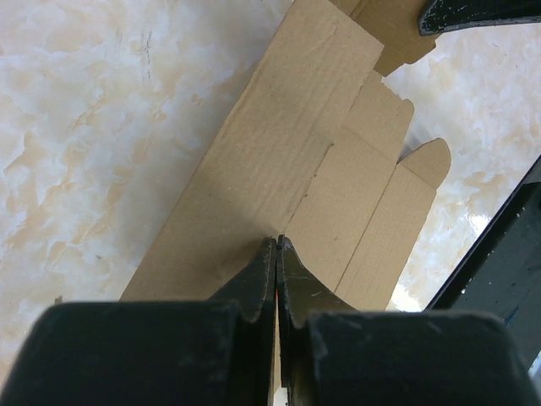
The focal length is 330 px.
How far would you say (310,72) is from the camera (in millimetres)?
156

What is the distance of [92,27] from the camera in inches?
8.58

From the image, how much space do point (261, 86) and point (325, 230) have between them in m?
0.138

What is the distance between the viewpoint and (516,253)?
330 mm

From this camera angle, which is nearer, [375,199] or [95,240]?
[95,240]

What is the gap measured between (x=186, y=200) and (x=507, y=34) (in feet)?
1.236

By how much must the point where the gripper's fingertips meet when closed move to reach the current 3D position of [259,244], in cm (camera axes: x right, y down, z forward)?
(-0.8, 0.0, 0.0)

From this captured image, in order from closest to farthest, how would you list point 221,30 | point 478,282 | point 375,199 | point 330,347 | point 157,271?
point 330,347, point 157,271, point 221,30, point 375,199, point 478,282

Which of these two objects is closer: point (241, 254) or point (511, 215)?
point (241, 254)

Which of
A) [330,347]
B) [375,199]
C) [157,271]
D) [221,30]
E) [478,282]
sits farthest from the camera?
[478,282]

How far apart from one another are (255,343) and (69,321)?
0.026 meters

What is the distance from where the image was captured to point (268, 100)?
15.1 cm

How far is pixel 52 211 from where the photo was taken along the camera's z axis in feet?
0.687

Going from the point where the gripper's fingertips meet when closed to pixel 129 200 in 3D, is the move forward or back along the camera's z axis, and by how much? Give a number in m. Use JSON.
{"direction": "forward", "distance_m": 0.075}

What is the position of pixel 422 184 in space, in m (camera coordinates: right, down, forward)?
(0.127, -0.016, 0.284)

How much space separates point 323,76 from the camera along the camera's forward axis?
157 mm

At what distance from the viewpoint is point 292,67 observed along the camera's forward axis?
0.504 ft

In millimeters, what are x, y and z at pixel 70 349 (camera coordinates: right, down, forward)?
(-20, 14, 31)

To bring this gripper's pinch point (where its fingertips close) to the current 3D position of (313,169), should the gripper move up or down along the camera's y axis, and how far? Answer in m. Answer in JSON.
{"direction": "up", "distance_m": 0.035}

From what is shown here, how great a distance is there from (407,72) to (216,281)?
0.846 ft

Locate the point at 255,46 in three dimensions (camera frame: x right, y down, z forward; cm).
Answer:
(-1.5, -12.0, 25.2)

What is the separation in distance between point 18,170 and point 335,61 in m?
0.201

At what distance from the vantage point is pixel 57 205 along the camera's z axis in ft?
0.690

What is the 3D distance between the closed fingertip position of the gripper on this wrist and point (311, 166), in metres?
0.040

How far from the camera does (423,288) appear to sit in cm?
29.8

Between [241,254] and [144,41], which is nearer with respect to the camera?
[241,254]

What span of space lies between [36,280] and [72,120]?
0.343 ft
